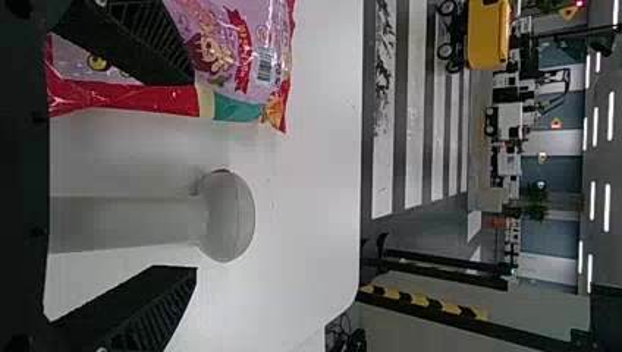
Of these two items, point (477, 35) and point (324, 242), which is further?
point (477, 35)

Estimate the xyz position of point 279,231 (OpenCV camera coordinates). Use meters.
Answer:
(-0.041, 0.064, 0.362)

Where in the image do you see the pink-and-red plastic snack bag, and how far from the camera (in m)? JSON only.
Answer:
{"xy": [253, 40], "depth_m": 0.240}

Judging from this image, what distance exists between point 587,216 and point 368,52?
11.646m

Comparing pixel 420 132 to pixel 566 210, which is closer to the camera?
pixel 420 132

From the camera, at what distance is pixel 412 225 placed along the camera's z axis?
125.42 inches

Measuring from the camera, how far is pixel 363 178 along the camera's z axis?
2231 mm

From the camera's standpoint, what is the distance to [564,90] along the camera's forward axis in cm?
1075.8

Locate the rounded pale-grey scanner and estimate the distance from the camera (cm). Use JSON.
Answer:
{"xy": [226, 217], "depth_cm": 22.0}

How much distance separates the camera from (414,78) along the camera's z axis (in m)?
3.104

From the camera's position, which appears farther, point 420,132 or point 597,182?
point 597,182

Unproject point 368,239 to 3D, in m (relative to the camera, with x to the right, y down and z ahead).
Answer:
(0.378, 0.465, 2.275)

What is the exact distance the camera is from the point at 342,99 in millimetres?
472

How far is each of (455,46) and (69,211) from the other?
4.199 m

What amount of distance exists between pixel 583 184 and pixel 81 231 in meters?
13.833

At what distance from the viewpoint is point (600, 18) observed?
29.256 feet

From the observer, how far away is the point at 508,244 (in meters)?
11.460

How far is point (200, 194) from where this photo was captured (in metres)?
0.240

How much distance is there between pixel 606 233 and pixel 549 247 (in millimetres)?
3595
